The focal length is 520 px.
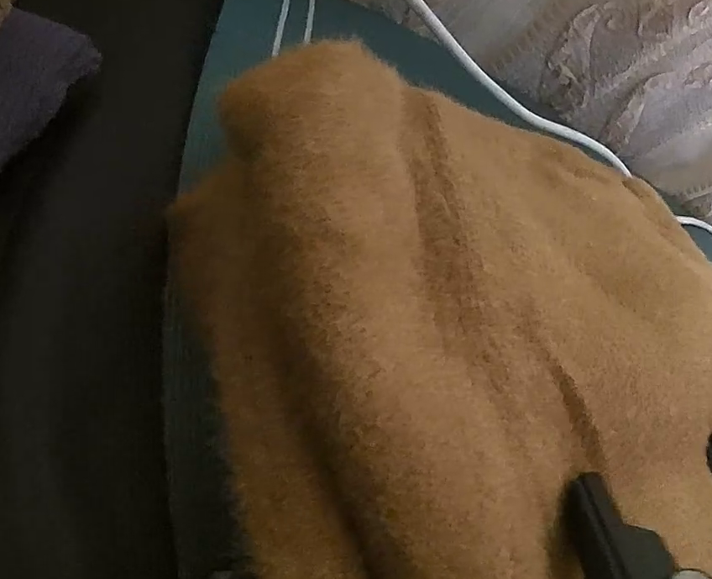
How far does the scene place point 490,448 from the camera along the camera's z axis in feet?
0.267

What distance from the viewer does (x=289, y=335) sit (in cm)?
8.5

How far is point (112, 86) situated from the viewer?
6.72 inches

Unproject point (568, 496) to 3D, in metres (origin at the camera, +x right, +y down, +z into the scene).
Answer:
(0.043, 0.043, 0.093)

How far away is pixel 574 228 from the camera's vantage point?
0.158 metres

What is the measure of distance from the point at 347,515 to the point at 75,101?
0.167 m

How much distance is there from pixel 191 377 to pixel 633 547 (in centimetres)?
10.9

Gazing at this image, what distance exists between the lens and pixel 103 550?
0.314 ft

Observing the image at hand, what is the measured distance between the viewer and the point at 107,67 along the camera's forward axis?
17.4 centimetres

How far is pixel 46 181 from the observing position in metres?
0.138

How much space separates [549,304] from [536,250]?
0.020m

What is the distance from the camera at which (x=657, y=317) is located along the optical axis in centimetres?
14.3

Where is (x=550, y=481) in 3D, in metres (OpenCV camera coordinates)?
(0.038, 0.039, 0.093)

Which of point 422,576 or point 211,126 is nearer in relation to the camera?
point 422,576

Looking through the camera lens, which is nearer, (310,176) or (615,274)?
(310,176)

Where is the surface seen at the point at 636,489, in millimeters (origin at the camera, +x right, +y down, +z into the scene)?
(67, 48, 104)

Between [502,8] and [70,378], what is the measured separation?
1.020 feet

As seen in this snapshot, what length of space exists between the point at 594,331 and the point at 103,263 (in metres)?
0.136

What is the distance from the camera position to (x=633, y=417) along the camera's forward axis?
11.4 centimetres

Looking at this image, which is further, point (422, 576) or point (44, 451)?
point (44, 451)

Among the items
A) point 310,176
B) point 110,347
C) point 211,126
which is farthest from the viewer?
point 211,126

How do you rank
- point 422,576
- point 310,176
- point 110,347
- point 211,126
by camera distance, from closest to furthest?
point 422,576, point 310,176, point 110,347, point 211,126

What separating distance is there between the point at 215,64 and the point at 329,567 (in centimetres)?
19.1
